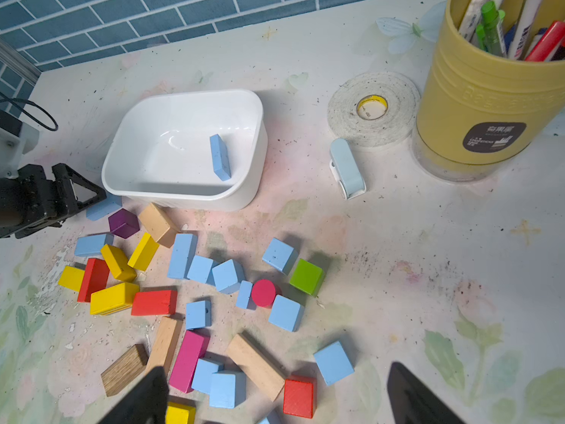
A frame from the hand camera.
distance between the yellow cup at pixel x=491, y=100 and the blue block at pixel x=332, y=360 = 25.0 cm
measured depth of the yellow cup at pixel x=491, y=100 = 20.0 cm
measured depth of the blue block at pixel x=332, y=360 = 25.7 cm
